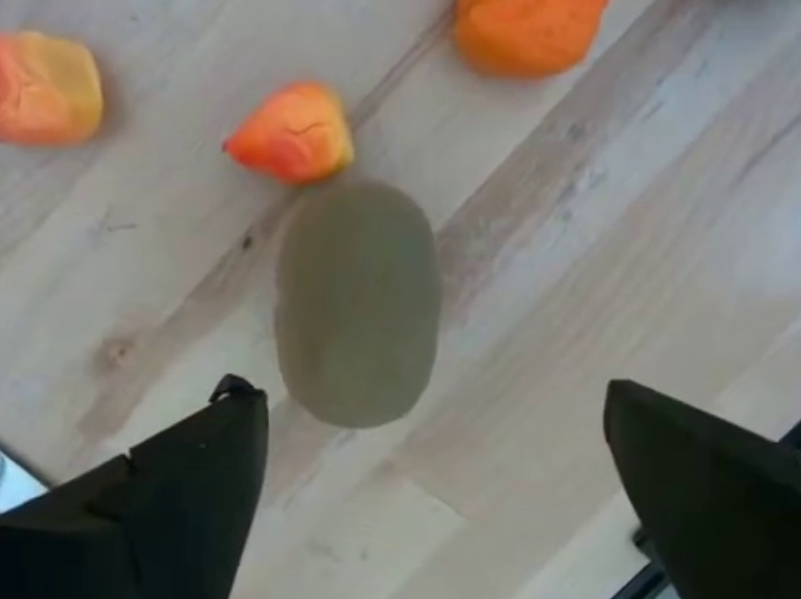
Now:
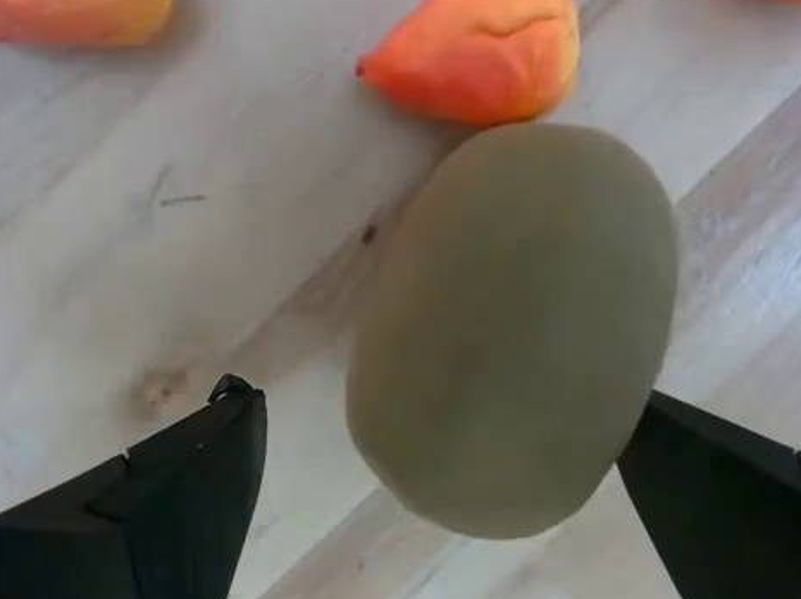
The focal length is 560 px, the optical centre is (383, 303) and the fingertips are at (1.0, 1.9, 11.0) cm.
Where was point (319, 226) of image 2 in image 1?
[212, 240]
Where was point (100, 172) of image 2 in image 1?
[68, 213]
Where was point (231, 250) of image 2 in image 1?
[156, 258]
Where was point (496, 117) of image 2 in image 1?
[304, 179]
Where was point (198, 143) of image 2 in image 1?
[129, 192]
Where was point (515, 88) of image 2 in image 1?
[308, 164]
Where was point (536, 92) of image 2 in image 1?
[320, 165]
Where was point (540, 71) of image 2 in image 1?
[318, 154]
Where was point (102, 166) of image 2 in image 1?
[69, 209]
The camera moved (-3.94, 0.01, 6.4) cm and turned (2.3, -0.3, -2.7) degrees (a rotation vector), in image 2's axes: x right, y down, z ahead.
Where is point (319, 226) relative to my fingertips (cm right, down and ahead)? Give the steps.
Same point in image 1: (212, 240)
Lens distortion: small
With the camera's turn undone = (212, 240) rotated by (-2.3, 0.3, 2.7) degrees = (218, 255)
Shift in x = 218 - 319 = -101 px
Pixels from centre = 218 - 383 = -165 px
Depth = (focal length * move right - pixels from centre * move ahead) / shift = (560 * (-3.94) - (-165) * 6.4) / (-101) = (-2206.4 - (-1056)) / (-101) = -1150.4 / (-101) = 11.4 cm
Right of the camera = (x - centre x) * depth / focal length = (319 - 383) * 11.4 / 560 = -1.3 cm
Down from the camera = (y - centre y) * depth / focal length = (226 - 303) * 11.4 / 560 = -1.6 cm
From the fingertips = (right, down, depth) - fingertips = (-1.3, -1.6, 11.4) - (1.0, 1.9, 11.0) = (-2.3, -3.5, 0.4) cm
Is that point where the fingertips would close? no
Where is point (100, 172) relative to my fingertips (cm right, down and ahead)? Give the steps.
Same point in image 1: (68, 213)
Lens distortion: small
With the camera's turn undone = (68, 213) rotated by (-2.3, 0.3, 2.7) degrees = (78, 222)
Shift in y = 222 - 172 = 50 px
Pixels from centre = 222 - 303 = -81 px
Depth = (focal length * move down - pixels from centre * move ahead) / shift = (560 * 0.01 - (-81) * 6.4) / 50 = (5.6 - (-518.4)) / 50 = 524 / 50 = 10.5 cm
Right of the camera = (x - centre x) * depth / focal length = (100 - 383) * 10.5 / 560 = -5.3 cm
Down from the camera = (y - centre y) * depth / focal length = (172 - 303) * 10.5 / 560 = -2.5 cm
From the fingertips = (right, down, depth) - fingertips = (-5.3, -2.5, 10.5) - (1.0, 1.9, 11.0) = (-6.3, -4.4, -0.5) cm
Is that point where the fingertips would close? no
